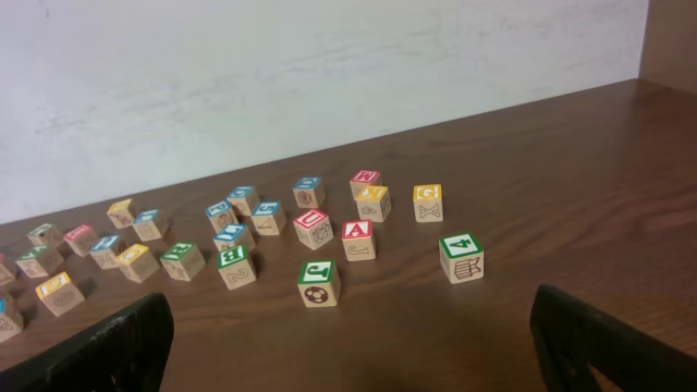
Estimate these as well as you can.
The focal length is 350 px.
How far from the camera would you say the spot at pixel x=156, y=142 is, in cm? 59.5
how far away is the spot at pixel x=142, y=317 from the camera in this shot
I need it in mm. 81
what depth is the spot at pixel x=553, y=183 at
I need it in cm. 40.8
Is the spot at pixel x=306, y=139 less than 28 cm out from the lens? no
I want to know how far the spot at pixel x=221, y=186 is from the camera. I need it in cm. 58.2
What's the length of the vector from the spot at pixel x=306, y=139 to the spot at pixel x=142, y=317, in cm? 55.4
